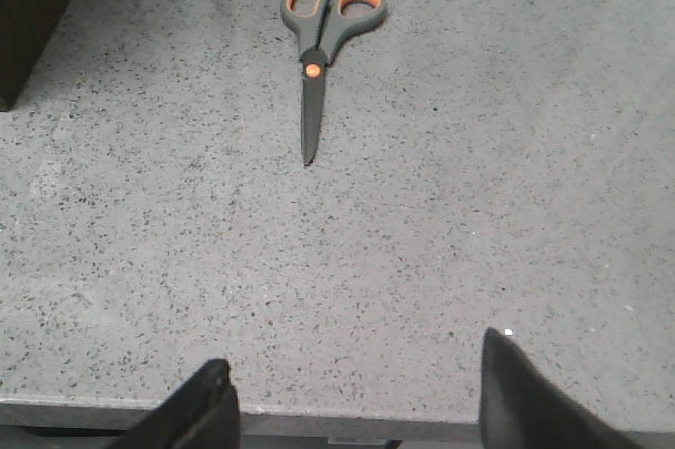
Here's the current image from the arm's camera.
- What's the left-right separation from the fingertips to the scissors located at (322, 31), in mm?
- 27 millimetres left, roughly.
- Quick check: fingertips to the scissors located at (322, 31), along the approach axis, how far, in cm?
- Around 33.6 centimetres forward.
